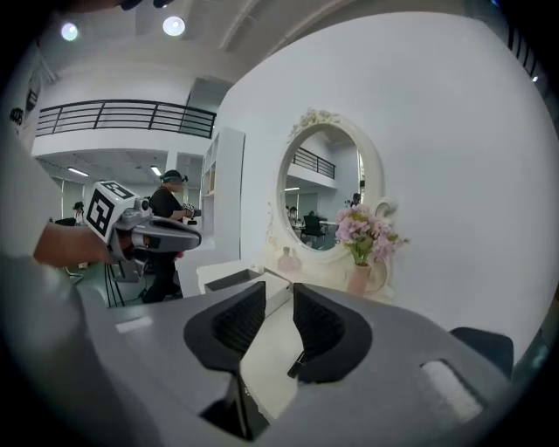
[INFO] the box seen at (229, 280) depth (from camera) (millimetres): 555
